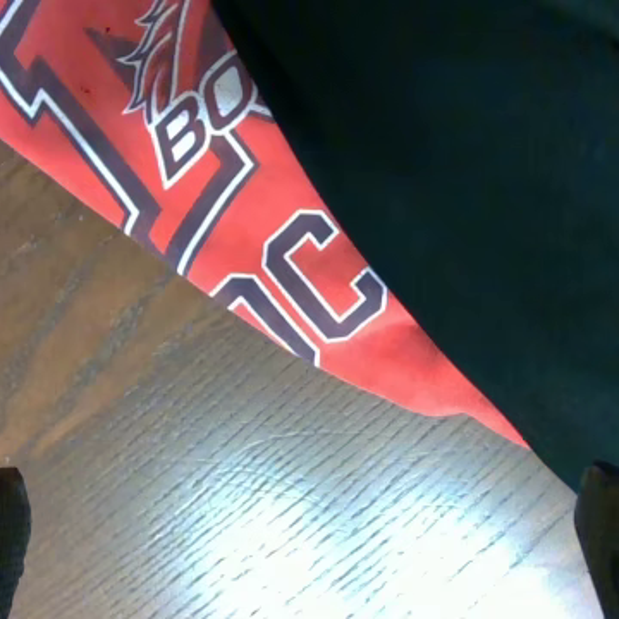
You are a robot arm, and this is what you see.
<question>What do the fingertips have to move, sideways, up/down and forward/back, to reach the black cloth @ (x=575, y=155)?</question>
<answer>Right by 0.099 m, up by 0.038 m and forward by 0.133 m</answer>
